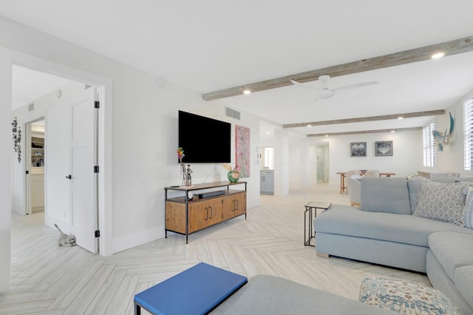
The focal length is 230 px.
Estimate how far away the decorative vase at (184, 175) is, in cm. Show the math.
Edges: (183, 163), (184, 186)
Actual span ≈ 37.3 cm
Apparent span = √((184 − 183)² + (186 − 163)²) = 23 px
Depth = focal length × actual span / apparent span = 230 × 37.3 / 23 = 373.0 cm
